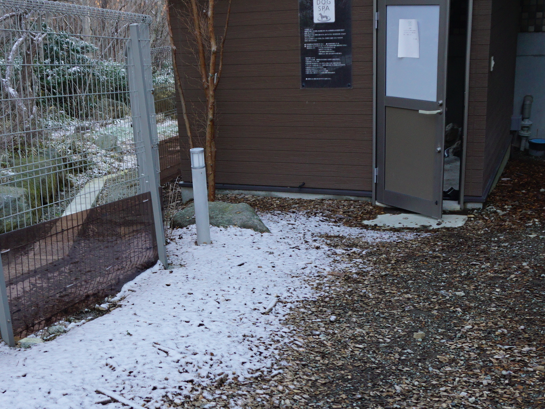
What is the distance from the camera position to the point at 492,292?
5.19m

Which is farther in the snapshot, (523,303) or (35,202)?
(523,303)

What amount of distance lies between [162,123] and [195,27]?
133cm

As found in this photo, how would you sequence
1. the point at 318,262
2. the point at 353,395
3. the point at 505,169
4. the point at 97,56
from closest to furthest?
the point at 353,395 → the point at 97,56 → the point at 318,262 → the point at 505,169

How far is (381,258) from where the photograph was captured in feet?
19.9

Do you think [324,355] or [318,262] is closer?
[324,355]

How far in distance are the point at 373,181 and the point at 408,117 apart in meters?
0.84

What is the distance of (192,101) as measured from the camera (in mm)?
8142

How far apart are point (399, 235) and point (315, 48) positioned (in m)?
2.21

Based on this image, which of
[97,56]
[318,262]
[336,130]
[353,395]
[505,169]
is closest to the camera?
[353,395]

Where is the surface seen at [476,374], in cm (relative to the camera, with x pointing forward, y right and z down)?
(389, 105, 89)

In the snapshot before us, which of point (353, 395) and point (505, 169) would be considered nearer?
point (353, 395)

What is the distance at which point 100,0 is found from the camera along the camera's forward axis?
1709cm

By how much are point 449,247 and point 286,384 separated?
303 cm

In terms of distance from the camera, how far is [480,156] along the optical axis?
7.35 meters

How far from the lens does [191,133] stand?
822 centimetres

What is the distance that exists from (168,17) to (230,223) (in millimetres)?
2638

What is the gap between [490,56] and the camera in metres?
7.23

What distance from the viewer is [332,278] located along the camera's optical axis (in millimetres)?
5530

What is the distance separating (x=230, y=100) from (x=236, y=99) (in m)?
0.08

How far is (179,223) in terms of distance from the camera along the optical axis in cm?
683

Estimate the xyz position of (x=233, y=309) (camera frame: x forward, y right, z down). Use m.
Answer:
(4.68, -0.26, 0.69)

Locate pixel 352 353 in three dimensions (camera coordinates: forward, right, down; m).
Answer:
(4.16, 0.45, 0.85)
